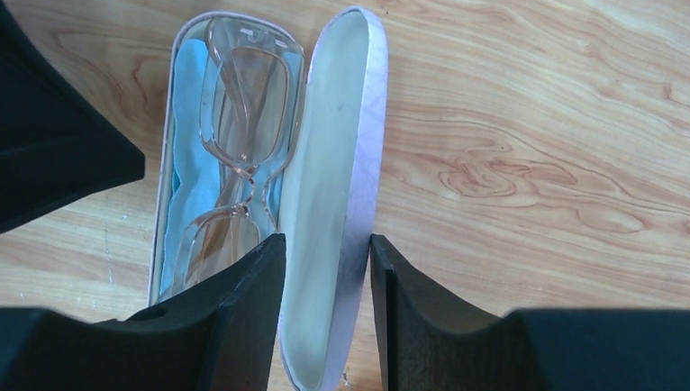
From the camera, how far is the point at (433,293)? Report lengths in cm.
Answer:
9 centimetres
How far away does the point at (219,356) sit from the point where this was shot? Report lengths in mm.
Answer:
69 millimetres
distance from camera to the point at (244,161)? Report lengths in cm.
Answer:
18 centimetres
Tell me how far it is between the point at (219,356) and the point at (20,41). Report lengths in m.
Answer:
0.11 metres
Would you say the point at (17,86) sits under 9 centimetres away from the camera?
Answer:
no
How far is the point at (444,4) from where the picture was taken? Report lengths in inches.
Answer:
8 inches
